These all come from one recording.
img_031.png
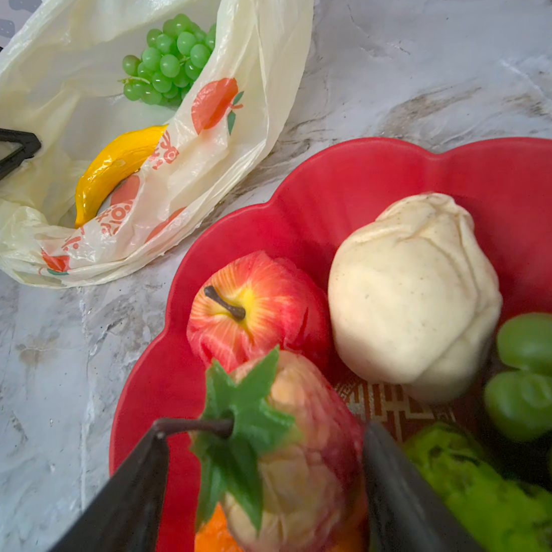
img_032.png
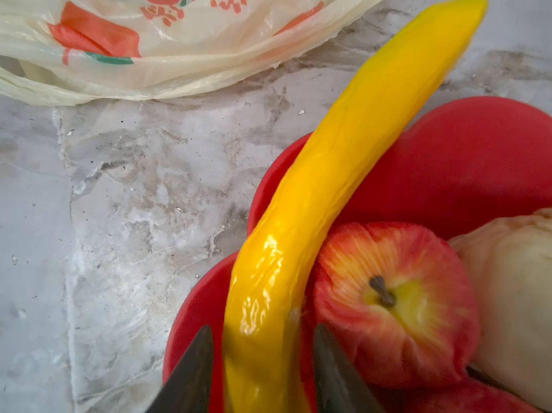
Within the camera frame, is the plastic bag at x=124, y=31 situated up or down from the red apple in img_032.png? Up.
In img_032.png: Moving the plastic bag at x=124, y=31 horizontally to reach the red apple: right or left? Right.
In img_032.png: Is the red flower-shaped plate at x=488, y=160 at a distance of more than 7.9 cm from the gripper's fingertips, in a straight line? Yes.
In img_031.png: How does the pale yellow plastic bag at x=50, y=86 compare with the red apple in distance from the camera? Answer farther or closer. Farther.
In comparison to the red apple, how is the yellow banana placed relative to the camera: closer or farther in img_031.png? Farther.
